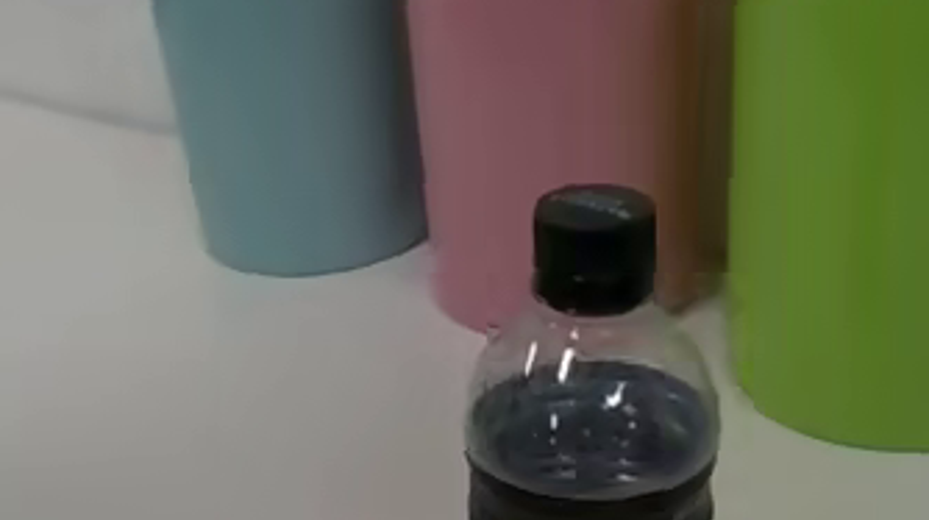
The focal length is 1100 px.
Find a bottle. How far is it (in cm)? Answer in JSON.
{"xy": [593, 510], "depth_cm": 27.1}
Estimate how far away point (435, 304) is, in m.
0.63
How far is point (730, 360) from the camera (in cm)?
54.4
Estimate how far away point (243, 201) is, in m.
0.65
